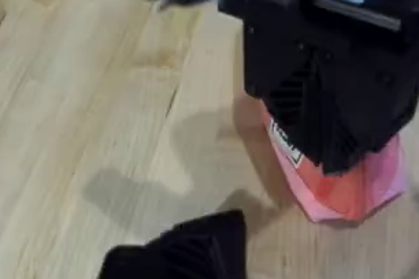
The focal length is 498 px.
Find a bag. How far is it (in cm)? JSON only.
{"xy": [357, 190], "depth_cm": 31.4}
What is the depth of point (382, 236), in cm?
35.0
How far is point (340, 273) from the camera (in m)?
0.340
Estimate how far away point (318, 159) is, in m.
0.299
